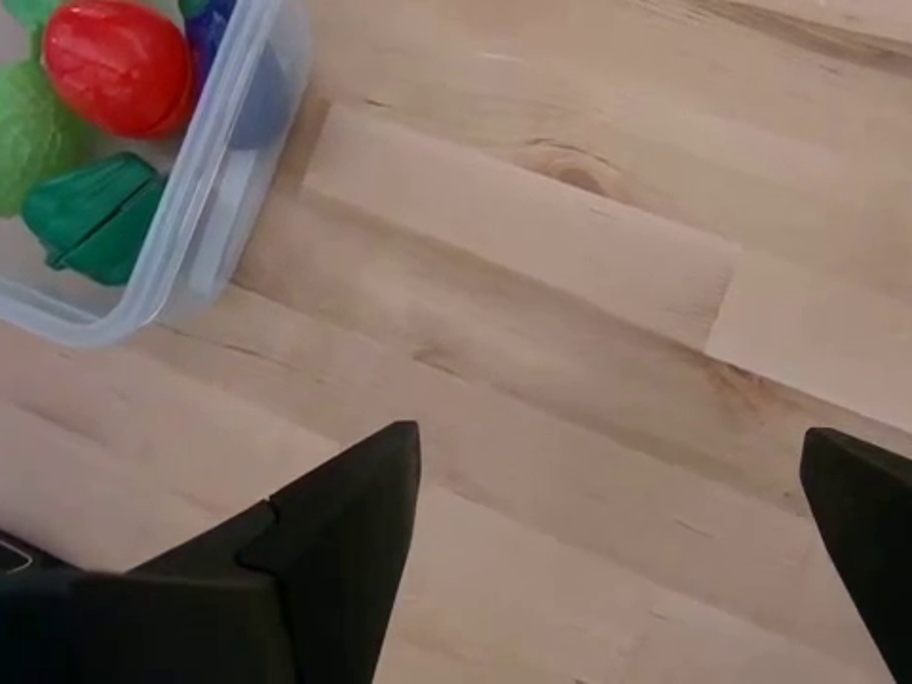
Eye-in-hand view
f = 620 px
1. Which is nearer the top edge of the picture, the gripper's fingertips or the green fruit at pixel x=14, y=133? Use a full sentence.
The green fruit at pixel x=14, y=133 is closer to the top edge than the gripper's fingertips.
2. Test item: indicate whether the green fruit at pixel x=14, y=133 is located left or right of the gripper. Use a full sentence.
In the photo, the green fruit at pixel x=14, y=133 is found to the left of the gripper.
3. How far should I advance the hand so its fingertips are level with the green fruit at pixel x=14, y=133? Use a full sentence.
The forward distance from the fingertips along the gripper's pointing direction to the green fruit at pixel x=14, y=133 is 169 millimetres.
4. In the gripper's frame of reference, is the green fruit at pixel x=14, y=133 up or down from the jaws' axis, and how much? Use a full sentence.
In the end effector frame, the vertical misalignment between the approach axis and the green fruit at pixel x=14, y=133 is 49 millimetres up.
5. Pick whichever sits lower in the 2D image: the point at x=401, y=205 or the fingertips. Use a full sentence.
The fingertips are lower in the 2D image.
